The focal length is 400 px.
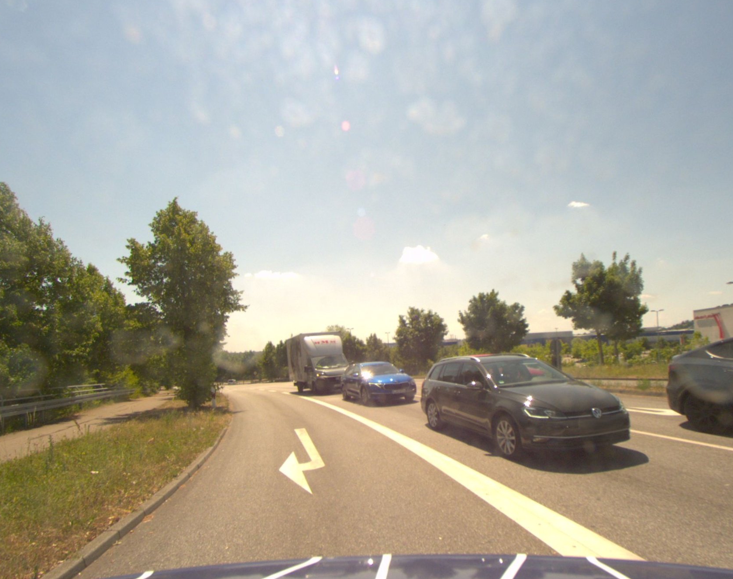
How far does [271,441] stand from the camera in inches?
337

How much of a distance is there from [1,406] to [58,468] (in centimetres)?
760

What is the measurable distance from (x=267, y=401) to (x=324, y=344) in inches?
163

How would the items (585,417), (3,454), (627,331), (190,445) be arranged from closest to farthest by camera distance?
(585,417)
(190,445)
(3,454)
(627,331)

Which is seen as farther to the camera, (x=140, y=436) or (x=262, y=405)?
(x=262, y=405)

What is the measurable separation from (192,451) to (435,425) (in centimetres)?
472

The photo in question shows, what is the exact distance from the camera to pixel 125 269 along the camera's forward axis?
1531cm

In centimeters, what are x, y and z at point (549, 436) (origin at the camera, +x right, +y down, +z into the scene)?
(243, 193, 489)

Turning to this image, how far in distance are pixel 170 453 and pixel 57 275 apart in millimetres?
11676

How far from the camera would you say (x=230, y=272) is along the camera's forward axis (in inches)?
671

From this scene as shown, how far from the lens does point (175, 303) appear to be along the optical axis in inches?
655

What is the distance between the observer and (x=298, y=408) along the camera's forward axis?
1495cm

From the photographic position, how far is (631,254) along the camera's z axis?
89.8ft

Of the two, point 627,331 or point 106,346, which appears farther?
point 627,331

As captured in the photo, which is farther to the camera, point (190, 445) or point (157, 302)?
point (157, 302)

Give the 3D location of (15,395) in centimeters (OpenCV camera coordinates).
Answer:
(-998, 310, 1158)

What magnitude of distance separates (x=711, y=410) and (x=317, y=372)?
53.4 ft

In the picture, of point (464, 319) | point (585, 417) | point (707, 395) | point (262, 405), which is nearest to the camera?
point (585, 417)

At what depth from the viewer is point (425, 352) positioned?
161 ft

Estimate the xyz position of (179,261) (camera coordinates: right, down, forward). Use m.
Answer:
(-7.18, -0.96, 16.21)

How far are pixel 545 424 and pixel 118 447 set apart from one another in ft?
25.2

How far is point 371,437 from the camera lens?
807 cm

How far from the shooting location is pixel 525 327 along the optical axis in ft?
131
